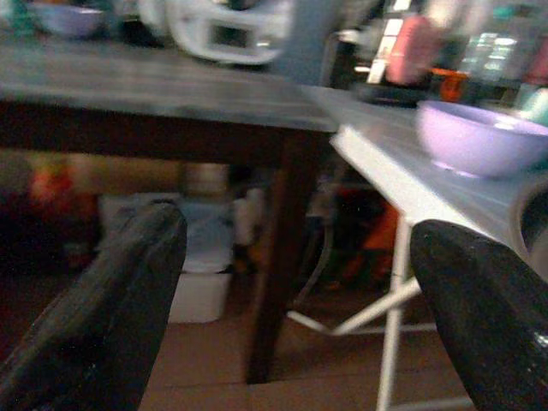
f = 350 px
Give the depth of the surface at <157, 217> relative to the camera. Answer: ~3.4 inches
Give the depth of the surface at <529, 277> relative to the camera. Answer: ~2.7 inches
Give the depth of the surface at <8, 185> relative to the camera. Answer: ~39.4 inches
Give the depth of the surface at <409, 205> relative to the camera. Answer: ~14.9 inches
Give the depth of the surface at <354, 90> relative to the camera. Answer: ~30.0 inches
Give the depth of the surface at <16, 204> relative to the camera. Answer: ~39.4 inches
